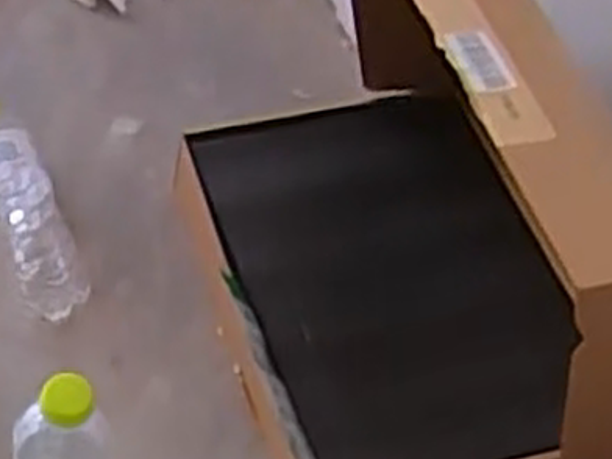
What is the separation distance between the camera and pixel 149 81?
42.39 inches

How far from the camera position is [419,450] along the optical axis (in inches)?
33.44

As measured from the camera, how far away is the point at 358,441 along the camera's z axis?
0.840m

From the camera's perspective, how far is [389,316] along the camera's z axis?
2.979 ft

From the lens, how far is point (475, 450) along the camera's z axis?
862 mm

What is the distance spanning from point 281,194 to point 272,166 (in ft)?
0.096

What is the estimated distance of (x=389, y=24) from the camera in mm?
943

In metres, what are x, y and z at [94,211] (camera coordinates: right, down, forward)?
(-0.181, -0.016, 1.014)

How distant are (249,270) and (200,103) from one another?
8.86 inches

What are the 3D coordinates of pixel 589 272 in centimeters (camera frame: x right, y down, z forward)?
(14.7, 2.4, 67.3)

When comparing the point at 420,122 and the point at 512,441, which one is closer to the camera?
the point at 512,441

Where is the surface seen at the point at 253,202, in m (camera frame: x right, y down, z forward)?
(-0.043, -0.022, 0.966)

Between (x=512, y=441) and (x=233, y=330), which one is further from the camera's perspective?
(x=233, y=330)

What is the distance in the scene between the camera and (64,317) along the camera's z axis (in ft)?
3.063

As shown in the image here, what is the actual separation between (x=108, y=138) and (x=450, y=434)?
40.5 cm

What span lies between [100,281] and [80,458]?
251mm

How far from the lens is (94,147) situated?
1043 millimetres

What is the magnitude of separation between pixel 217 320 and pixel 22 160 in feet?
0.695

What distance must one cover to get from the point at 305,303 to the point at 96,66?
32.8cm

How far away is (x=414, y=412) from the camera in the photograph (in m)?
0.861
